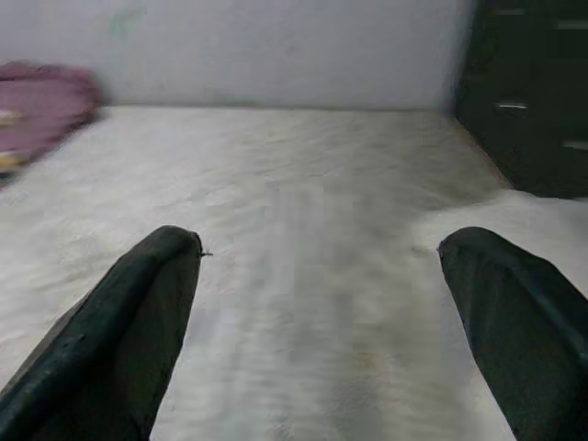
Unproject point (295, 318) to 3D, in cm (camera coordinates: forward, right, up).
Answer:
(55.6, 0.0, -15.0)

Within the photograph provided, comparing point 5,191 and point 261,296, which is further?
point 5,191

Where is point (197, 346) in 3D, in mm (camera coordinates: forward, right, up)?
(511, -136, -177)

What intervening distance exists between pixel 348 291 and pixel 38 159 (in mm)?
890

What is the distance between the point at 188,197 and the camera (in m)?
0.83

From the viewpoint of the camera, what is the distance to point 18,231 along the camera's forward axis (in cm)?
72.8

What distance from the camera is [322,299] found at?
592mm

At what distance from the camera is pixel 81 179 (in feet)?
2.92

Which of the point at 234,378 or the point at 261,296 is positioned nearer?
the point at 234,378

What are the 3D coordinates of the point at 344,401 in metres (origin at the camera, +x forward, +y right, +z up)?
(0.454, 0.061, -0.225)

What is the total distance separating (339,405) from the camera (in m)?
0.45

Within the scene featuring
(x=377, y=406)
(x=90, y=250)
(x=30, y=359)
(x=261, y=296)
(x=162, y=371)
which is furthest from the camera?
(x=90, y=250)

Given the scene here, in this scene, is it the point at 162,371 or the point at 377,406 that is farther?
the point at 377,406

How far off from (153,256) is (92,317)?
0.059 feet

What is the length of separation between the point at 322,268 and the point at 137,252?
0.58 metres

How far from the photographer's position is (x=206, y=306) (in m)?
0.57

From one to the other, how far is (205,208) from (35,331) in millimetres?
368

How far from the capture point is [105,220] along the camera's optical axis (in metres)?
0.76

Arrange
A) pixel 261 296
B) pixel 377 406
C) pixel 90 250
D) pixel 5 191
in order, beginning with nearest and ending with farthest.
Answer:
pixel 377 406 → pixel 261 296 → pixel 90 250 → pixel 5 191

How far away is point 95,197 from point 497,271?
0.90 meters

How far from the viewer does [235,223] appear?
2.466ft

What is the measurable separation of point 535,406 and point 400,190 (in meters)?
0.83

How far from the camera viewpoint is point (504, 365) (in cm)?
7.6
